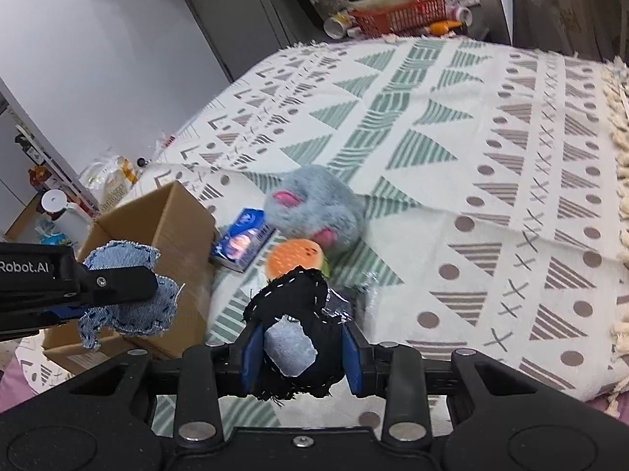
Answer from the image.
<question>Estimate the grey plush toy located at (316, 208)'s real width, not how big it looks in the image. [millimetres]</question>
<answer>Approximately 70 mm</answer>
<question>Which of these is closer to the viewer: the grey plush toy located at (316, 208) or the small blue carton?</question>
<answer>The grey plush toy</answer>
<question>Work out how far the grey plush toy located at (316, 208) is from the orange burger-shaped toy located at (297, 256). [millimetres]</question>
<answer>Approximately 47 mm</answer>
